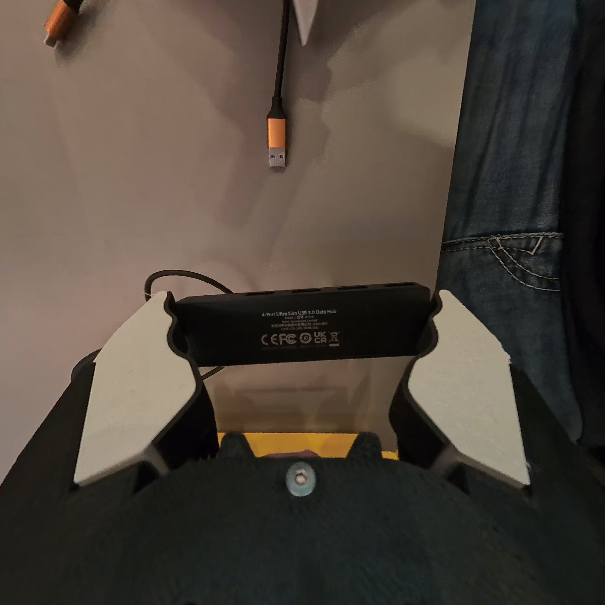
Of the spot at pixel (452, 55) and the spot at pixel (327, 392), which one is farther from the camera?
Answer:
the spot at pixel (327, 392)
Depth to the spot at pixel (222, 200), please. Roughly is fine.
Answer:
0.20 meters
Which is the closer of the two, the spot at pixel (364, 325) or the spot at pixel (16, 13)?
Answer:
the spot at pixel (364, 325)
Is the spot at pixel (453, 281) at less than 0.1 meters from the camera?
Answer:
no
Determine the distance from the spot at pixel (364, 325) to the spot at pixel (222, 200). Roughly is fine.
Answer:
0.16 meters
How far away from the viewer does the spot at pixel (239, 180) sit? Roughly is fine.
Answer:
0.19 meters
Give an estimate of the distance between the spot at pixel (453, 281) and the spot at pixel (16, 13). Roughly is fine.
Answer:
0.38 meters
